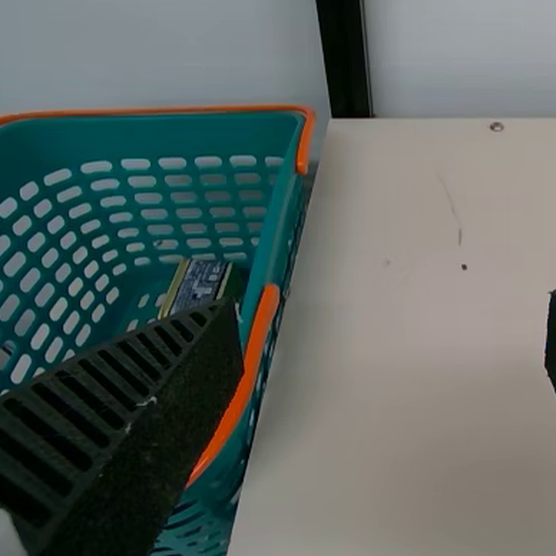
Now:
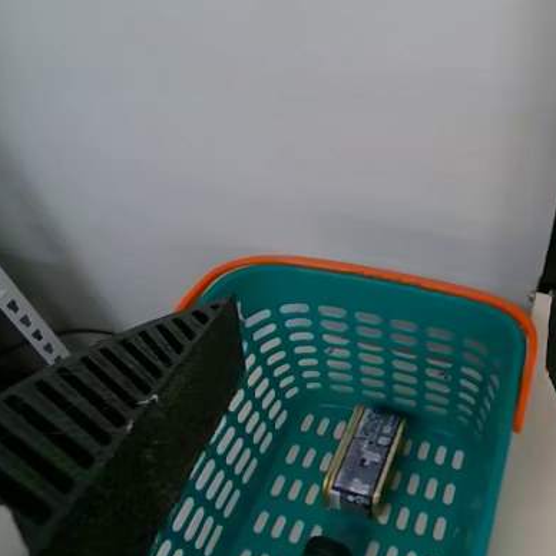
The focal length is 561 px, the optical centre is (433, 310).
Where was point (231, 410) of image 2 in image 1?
[44, 265]
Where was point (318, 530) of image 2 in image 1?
hidden
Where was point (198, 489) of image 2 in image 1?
[17, 334]
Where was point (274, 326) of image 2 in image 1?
[79, 188]
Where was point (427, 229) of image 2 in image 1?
[223, 92]
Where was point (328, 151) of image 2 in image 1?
[103, 19]
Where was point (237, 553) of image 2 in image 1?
hidden
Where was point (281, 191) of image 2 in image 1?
[69, 79]
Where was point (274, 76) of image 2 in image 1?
out of view
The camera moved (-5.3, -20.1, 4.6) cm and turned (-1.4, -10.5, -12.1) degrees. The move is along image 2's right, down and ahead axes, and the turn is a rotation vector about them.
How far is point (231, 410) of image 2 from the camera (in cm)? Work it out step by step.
Same point in image 1: (44, 265)
Lens distortion: too large to triangulate
Depth ≈ 49.0 cm
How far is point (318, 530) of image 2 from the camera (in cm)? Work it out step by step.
Same point in image 1: hidden, so can't triangulate
Depth ≈ 52.1 cm
